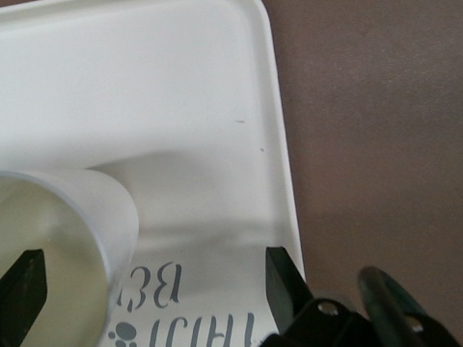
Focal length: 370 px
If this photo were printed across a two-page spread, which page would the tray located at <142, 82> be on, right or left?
left
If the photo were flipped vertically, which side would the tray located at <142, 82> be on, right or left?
left
